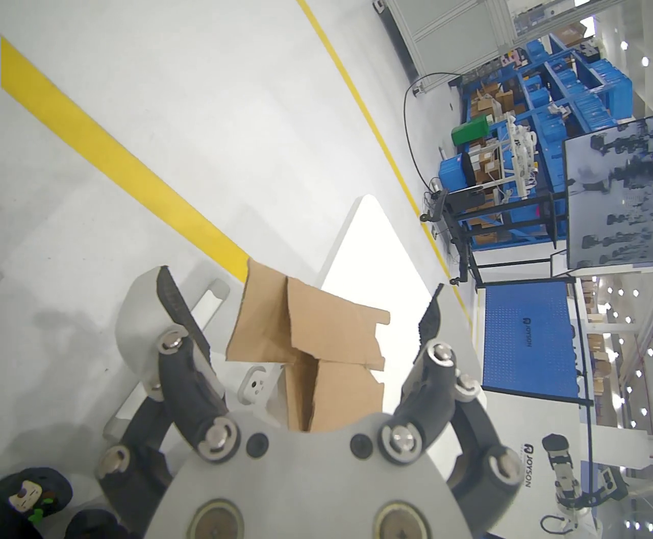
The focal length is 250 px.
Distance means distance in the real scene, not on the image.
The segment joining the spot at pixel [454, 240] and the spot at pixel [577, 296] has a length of 6.2 ft.
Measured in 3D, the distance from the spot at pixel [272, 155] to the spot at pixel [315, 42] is 3.0 ft.
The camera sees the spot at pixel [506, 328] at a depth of 10.2 ft.
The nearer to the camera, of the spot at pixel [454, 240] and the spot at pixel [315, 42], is the spot at pixel [315, 42].
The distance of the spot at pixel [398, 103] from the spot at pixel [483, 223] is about 5.7 ft.
